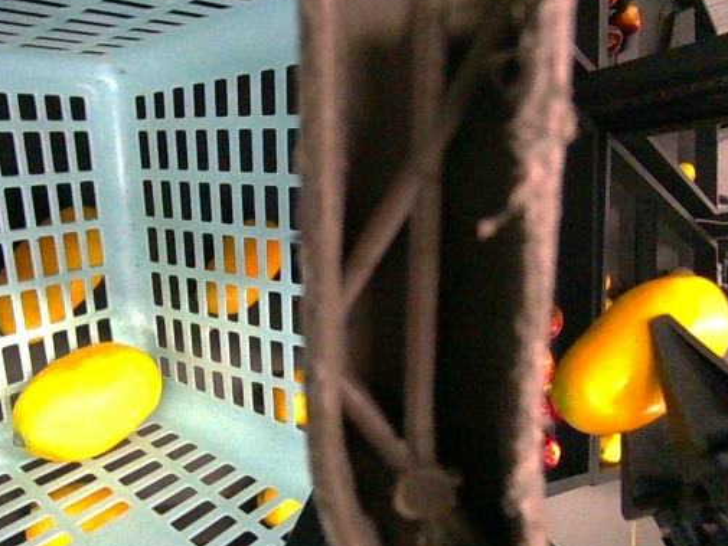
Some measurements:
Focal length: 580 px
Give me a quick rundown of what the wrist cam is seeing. A pale blue plastic crate with slotted sides fills the left, with a yellow fruit-like object inside and more yellow-orange shapes visible through the slots. A dark, blurry structure with lighter edges runs down the middle, very close to the camera. On the right, a shiny yellow-orange object sits by a black gripper finger, with dark shelving and some red items behind it.
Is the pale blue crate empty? No, there's a yellow fruit-like object in it.
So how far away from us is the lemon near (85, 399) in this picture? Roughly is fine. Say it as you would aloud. Twenty-nine centimetres.
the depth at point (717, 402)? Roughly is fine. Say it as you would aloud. Twenty-four centimetres.
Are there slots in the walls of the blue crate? Yes, its walls are full of rectangular slots.
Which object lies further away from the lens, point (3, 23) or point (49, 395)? Point (49, 395).
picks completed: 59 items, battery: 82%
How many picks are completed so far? 59 items
